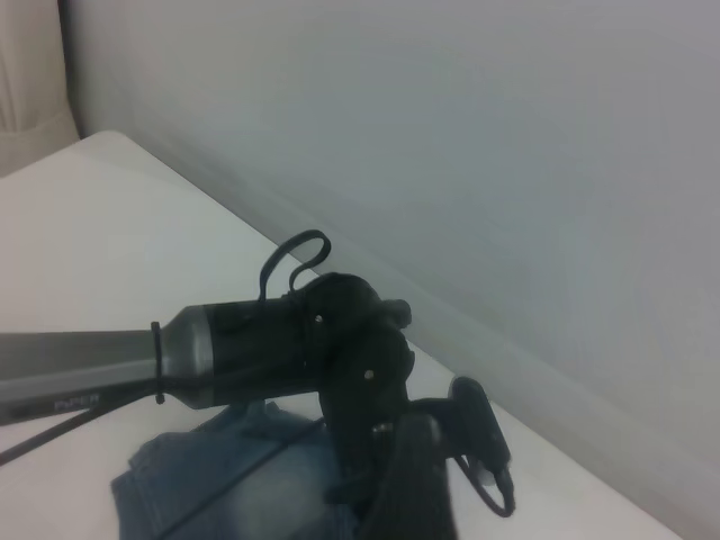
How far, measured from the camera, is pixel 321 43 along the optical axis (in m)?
0.752

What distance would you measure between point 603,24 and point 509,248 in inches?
10.31

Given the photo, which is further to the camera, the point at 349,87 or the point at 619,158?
the point at 349,87

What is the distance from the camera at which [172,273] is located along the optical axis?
0.851 m

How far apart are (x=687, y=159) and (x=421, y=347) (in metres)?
0.467

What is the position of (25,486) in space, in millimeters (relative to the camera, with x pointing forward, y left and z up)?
(674, 321, -205)

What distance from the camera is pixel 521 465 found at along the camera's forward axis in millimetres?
757

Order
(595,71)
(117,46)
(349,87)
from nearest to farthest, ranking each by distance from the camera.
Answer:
(595,71) < (349,87) < (117,46)

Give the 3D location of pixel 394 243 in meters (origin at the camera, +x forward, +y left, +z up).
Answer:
(0.864, -0.051, 0.042)

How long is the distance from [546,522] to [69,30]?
972mm

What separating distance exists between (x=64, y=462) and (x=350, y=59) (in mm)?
512

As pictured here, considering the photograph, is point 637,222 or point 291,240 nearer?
point 637,222

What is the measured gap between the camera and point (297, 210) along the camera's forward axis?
0.957 meters

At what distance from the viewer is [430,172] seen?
757 millimetres

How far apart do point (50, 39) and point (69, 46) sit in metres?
0.087

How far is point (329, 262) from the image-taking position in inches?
38.63

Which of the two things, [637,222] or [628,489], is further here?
[628,489]

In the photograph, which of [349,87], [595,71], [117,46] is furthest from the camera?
[117,46]

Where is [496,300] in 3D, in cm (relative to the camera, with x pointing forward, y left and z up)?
(80.4, -16.7, -2.8)

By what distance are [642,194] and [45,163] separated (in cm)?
76.2

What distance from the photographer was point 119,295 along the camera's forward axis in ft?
2.688

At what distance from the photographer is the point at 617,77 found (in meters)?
0.566

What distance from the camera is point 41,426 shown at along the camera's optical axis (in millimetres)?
713
